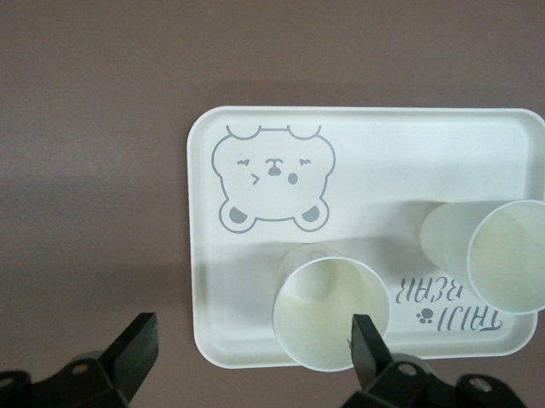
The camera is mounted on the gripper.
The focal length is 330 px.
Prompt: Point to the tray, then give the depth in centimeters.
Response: (382,144), 28 cm

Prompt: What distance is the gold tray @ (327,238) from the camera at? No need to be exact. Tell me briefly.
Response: I can't answer that: there isn't a gold tray in the photo.

